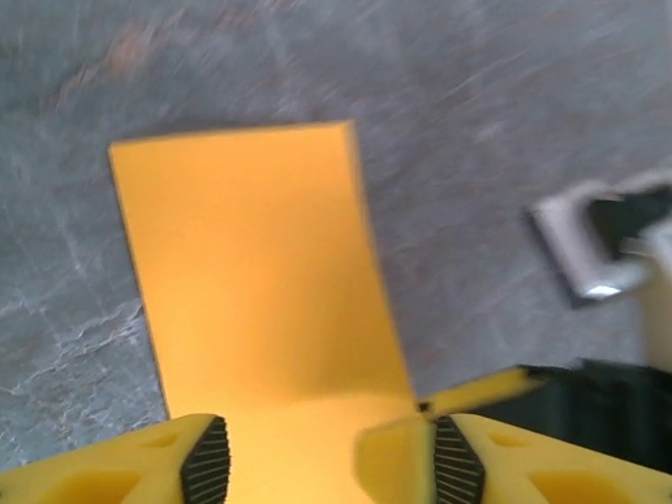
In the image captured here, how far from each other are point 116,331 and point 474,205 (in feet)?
0.66

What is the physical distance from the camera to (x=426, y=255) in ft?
0.85

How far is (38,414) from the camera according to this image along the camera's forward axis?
146 mm

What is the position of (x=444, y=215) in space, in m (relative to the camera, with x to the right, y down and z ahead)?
(0.057, -0.019, 0.269)

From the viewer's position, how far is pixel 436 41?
0.895ft

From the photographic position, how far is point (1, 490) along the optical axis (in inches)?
2.51

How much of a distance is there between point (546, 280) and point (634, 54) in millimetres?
260

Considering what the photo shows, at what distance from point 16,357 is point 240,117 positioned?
0.11m

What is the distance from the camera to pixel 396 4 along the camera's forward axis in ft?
0.83

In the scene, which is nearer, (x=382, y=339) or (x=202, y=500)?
(x=202, y=500)

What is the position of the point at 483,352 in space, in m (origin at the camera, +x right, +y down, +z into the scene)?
(0.082, 0.055, 0.285)

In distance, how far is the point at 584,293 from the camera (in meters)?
0.18

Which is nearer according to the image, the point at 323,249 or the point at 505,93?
the point at 323,249

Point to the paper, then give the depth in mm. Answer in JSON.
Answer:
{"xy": [254, 272], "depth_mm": 194}

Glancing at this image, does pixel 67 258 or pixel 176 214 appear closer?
pixel 67 258

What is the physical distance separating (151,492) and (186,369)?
0.378ft

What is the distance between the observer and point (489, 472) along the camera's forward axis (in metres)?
0.07

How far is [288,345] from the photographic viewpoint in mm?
202
